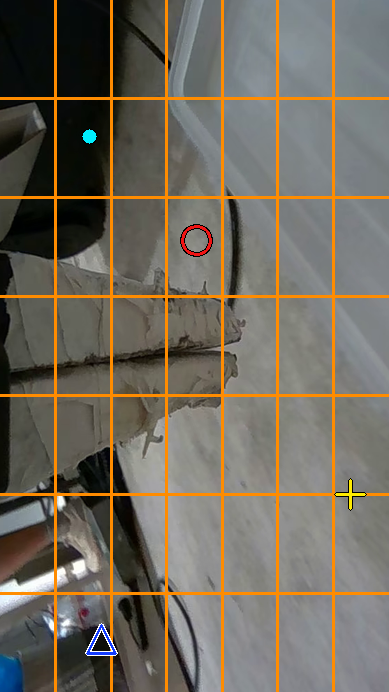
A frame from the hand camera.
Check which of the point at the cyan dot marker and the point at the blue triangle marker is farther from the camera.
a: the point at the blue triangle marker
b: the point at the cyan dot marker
a: the point at the blue triangle marker

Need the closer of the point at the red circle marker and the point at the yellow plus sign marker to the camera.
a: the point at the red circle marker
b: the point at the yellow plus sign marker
b: the point at the yellow plus sign marker

